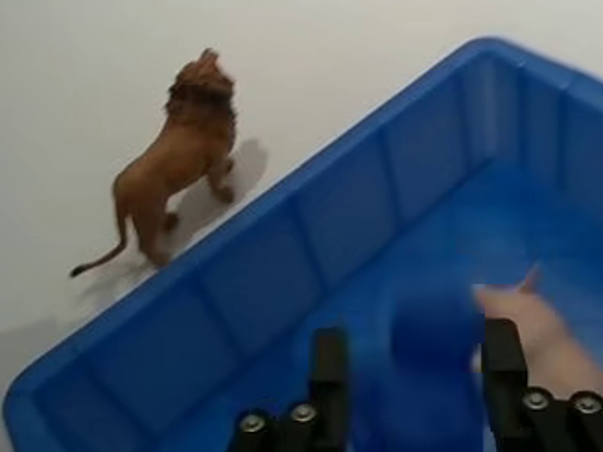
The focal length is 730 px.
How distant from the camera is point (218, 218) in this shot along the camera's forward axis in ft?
1.246

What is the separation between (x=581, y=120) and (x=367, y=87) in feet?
0.506

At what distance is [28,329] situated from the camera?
36.6 cm

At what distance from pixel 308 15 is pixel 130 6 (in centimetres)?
13.6

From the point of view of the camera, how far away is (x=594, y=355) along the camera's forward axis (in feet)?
0.930

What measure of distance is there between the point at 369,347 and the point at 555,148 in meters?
0.119

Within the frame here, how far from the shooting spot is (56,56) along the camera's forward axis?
0.499 meters

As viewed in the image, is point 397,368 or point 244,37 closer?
point 397,368

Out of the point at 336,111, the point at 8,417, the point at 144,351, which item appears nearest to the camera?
the point at 8,417

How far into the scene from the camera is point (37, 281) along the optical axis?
15.07 inches

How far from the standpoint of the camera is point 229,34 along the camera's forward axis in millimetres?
474

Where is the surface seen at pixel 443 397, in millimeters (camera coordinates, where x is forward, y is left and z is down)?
(279, -55, 65)

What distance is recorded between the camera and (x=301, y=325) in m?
0.322

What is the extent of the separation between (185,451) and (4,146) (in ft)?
0.798

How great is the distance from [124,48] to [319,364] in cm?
37.9

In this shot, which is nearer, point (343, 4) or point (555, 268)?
point (555, 268)

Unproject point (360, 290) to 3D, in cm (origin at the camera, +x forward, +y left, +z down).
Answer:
(32.6, -2.7, 2.8)

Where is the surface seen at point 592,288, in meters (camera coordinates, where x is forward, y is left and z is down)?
(0.300, -0.124, 0.027)

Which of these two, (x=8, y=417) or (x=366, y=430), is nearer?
(x=8, y=417)

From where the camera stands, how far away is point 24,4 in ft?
1.800

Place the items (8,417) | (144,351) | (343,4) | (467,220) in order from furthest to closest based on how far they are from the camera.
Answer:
(343,4)
(467,220)
(144,351)
(8,417)

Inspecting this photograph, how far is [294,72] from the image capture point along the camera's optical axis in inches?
17.18

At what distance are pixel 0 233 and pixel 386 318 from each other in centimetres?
22.0
